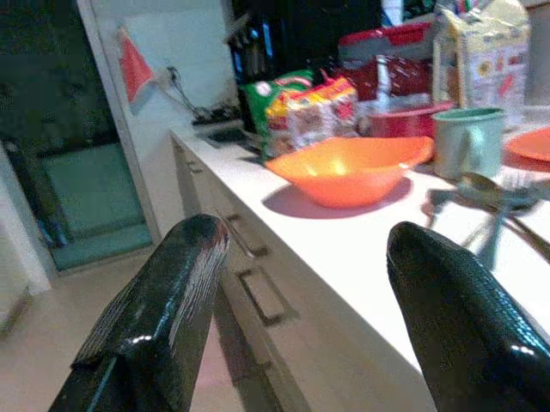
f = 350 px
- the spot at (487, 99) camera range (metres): 0.570
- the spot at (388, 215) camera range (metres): 0.378
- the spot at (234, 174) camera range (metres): 0.667
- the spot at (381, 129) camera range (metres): 0.541
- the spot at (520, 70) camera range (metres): 0.585
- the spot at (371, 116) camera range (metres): 0.552
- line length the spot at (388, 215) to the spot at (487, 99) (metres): 0.349
